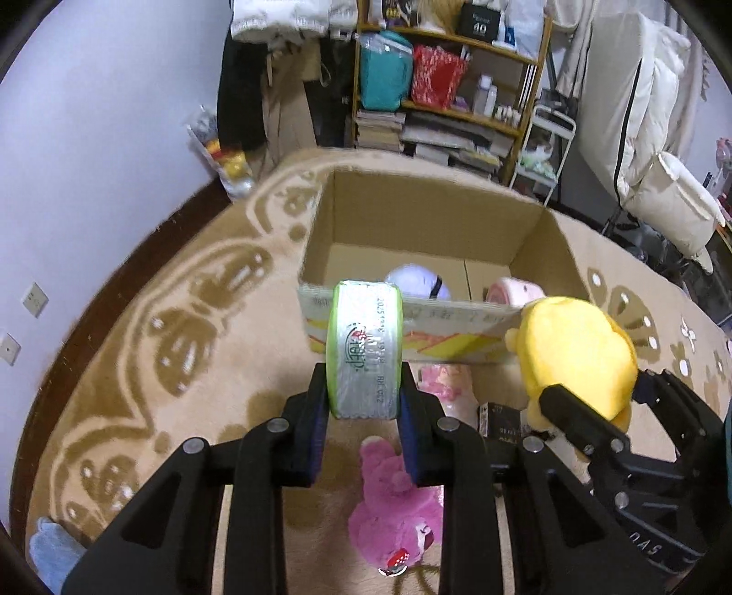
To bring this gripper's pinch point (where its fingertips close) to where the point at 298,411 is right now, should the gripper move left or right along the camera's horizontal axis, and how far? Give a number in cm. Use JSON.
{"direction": "left", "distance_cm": 2.2}

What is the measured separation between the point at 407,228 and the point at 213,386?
0.26m

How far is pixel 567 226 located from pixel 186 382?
689 millimetres

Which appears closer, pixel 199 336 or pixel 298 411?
pixel 298 411

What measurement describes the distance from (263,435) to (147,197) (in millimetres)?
1170

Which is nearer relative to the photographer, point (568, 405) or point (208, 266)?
point (568, 405)

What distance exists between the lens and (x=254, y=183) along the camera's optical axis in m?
1.08

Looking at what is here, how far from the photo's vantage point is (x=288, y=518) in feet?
0.55

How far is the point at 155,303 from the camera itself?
0.29 m

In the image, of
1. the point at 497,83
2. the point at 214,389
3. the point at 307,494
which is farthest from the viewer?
the point at 497,83

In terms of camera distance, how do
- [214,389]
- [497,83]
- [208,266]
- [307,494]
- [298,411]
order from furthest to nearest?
[497,83] → [208,266] → [214,389] → [307,494] → [298,411]

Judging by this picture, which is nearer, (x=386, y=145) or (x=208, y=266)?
(x=208, y=266)

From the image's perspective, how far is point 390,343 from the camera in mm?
106

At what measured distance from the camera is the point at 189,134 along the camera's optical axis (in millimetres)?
837

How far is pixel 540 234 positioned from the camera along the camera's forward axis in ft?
0.88

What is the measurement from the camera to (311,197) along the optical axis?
440mm

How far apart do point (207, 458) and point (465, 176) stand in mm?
604

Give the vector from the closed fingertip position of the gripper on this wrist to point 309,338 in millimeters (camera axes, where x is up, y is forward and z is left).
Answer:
(1, 105, 44)

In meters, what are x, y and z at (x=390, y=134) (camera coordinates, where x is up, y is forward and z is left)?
(0.669, 1.008, -0.118)

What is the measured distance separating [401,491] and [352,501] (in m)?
0.05

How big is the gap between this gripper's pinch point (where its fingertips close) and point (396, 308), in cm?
3.9

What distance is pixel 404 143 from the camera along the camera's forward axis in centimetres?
105.4

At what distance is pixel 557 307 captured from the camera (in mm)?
141

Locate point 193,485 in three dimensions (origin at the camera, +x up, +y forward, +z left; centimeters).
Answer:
(-4.7, 5.0, 4.2)

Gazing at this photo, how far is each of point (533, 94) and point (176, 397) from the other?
1.26 m

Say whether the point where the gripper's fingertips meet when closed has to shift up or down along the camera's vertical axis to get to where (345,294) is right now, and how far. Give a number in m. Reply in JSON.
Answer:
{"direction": "up", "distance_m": 0.036}

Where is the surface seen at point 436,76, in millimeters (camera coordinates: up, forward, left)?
(828, 781, -278)
